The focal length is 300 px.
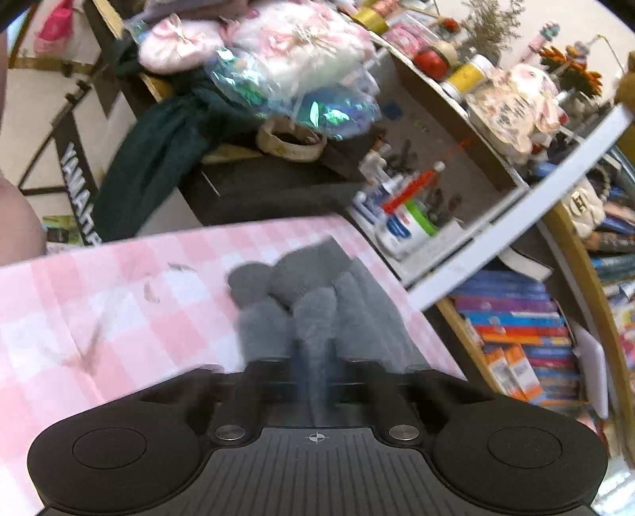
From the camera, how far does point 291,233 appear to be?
1.050 feet

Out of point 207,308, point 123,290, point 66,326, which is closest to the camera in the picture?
point 66,326

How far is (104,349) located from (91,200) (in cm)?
68.9

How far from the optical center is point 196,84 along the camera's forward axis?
24.4cm

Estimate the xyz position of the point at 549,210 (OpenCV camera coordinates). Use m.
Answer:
(0.433, -0.118, 0.419)

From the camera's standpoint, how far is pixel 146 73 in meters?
0.271

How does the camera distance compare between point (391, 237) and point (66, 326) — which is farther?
point (391, 237)

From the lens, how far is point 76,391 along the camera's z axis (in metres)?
0.085

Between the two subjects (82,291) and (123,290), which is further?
(123,290)

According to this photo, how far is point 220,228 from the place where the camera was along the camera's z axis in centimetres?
23.2

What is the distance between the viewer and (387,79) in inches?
23.11

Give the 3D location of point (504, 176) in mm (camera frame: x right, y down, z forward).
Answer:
(383, -198, 498)

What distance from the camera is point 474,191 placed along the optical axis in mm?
668

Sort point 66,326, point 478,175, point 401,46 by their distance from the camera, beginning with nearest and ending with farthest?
point 66,326
point 401,46
point 478,175

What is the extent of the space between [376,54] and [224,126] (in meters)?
0.452

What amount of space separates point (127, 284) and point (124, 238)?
16.2 centimetres

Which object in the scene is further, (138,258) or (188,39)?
(188,39)

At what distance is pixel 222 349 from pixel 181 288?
0.045 metres

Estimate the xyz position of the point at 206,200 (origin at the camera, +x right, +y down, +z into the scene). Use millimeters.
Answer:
(-104, -68, 256)

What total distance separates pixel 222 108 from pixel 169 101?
0.078 meters

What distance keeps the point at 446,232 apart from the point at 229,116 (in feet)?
1.450

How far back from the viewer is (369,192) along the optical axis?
624 mm

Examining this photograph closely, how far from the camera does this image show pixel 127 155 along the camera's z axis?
23.9 cm
